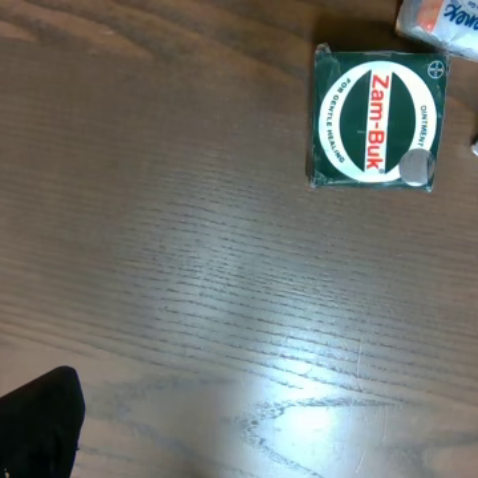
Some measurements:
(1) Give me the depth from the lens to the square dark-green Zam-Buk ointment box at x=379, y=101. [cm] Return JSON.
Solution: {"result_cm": 19.9}
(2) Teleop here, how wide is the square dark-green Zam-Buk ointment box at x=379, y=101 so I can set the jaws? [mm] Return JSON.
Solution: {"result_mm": 60}
